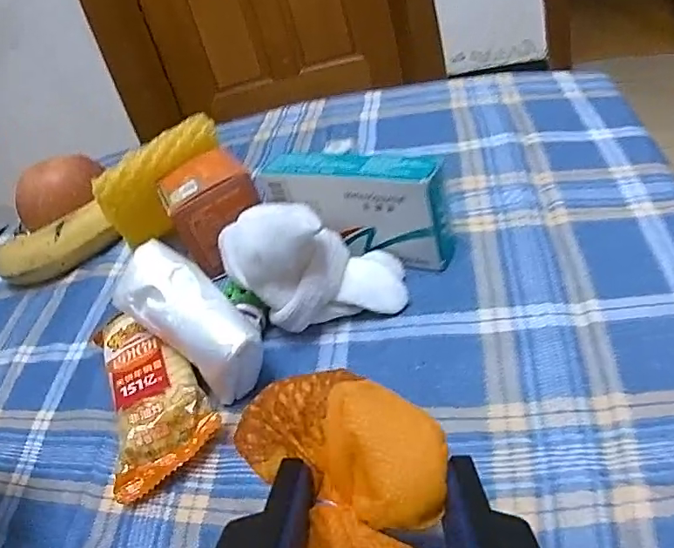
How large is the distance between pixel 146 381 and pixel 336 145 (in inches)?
7.58

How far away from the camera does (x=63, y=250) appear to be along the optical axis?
32.3 cm

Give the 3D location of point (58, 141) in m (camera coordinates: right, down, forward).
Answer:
(-0.907, -0.452, 1.545)

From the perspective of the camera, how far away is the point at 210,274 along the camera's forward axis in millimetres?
279

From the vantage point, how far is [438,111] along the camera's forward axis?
1.216 ft

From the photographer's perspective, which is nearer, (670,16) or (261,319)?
(261,319)

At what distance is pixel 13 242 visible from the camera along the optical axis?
338 millimetres

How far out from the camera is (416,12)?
4.787 ft

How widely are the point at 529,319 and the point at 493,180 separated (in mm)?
106

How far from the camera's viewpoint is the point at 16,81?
138.7 cm

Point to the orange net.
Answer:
[363, 500]

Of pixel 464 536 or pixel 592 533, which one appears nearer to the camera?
pixel 464 536

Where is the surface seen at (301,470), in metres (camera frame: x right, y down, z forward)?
(-0.008, 0.041, 0.107)

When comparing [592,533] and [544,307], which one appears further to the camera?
[544,307]

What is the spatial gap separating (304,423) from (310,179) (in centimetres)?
14.5

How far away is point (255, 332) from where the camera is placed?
0.197 m

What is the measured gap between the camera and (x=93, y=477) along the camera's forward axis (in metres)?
0.200

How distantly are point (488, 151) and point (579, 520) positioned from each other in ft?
0.757
